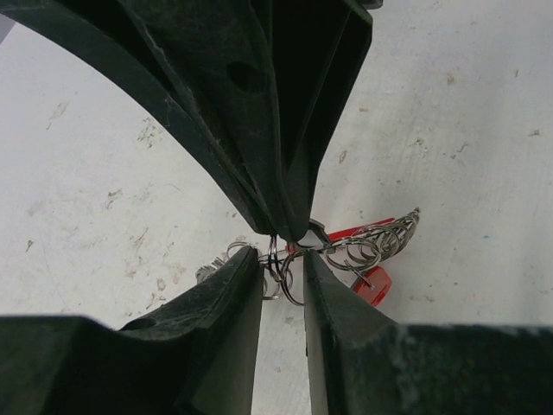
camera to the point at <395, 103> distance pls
0.276 m

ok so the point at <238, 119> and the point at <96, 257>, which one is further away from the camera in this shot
the point at <96, 257>

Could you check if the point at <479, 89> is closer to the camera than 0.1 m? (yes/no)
no

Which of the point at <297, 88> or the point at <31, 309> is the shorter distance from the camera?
the point at <297, 88>

